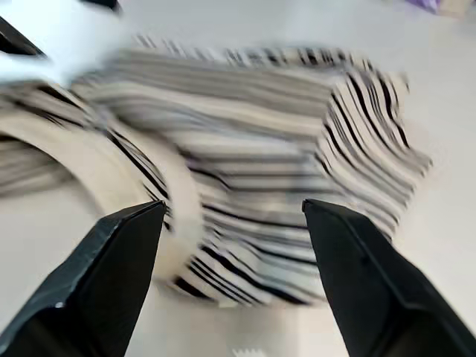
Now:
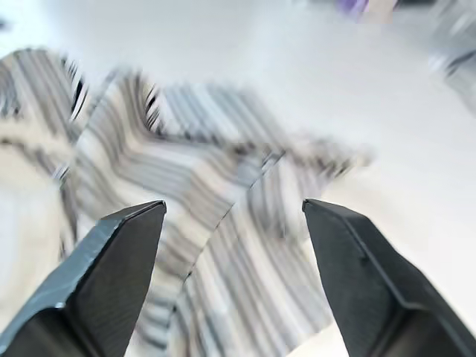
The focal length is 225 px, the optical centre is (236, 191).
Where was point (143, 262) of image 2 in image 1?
on the gripper
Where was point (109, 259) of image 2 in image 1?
on the gripper
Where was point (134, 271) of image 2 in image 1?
on the gripper
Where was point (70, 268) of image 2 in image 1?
on the gripper
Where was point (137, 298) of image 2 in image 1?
on the gripper
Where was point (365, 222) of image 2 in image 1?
on the gripper
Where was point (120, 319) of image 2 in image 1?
on the gripper
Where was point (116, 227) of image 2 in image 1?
on the gripper
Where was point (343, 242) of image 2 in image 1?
on the gripper
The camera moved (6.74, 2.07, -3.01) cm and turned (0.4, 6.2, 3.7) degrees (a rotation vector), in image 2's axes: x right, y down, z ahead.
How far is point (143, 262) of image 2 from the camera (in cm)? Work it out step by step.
Match in image 1: it moves with the camera, so can't triangulate
Depth by eye ≈ 8.2 cm
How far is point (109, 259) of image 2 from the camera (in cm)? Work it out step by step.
Match in image 1: it moves with the camera, so can't triangulate
Depth by eye ≈ 6.2 cm
